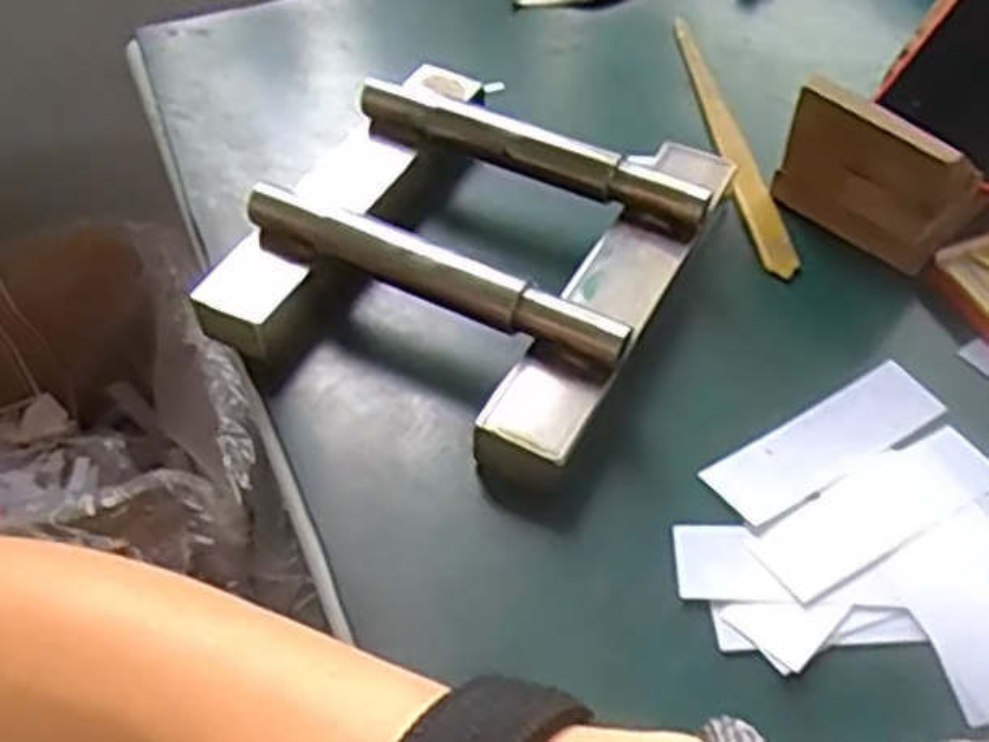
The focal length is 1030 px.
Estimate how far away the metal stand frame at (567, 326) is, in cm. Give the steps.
Opposite edges: (250, 192), (627, 358)
Real span: about 18.9 cm
Span in pixels = sqrt((627 - 250)^2 + (358 - 192)^2) = 412 px
Distance = focal length * real span / span in pixels = 1030 * 18.9 / 412 = 47.2 cm
